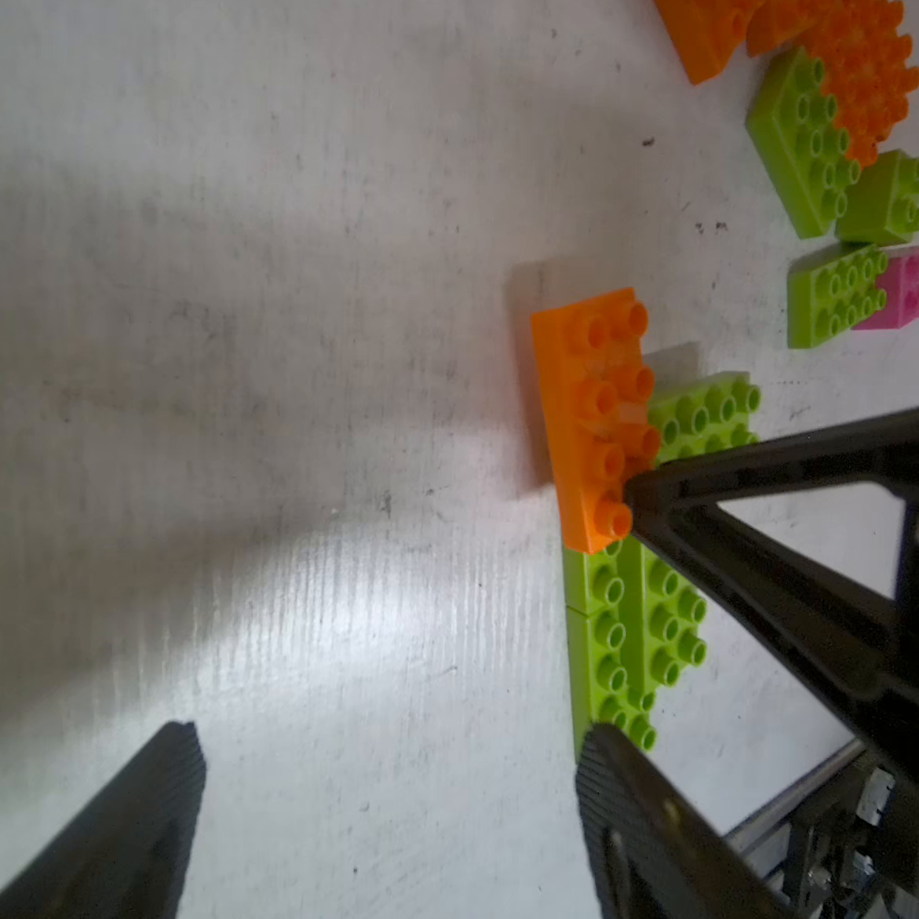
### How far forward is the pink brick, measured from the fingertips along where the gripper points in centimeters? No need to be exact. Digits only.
19

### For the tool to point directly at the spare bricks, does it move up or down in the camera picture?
up

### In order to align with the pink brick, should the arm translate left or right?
right

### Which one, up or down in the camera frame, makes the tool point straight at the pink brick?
up

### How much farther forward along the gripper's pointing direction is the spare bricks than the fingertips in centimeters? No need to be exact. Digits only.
18

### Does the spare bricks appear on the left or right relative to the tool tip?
right

